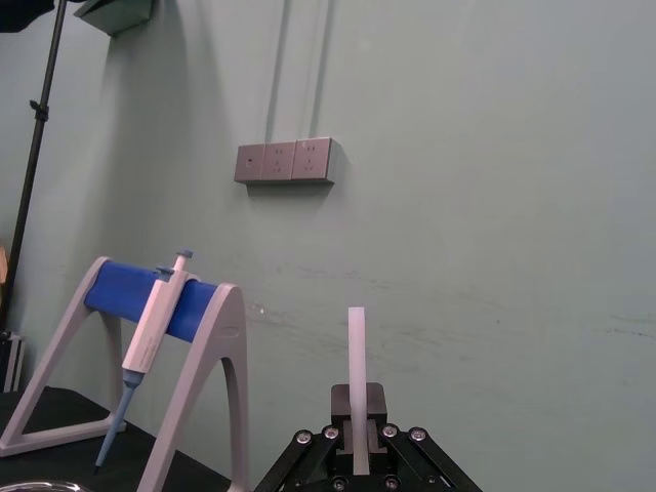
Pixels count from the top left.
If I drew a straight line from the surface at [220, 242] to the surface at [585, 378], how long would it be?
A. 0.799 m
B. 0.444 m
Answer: A
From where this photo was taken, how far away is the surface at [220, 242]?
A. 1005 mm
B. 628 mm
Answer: A
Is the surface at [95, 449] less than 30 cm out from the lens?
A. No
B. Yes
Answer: A
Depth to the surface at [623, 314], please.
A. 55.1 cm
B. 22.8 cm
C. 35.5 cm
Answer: A
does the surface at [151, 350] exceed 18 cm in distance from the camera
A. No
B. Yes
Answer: B
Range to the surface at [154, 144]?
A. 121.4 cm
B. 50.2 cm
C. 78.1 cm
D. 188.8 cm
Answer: A
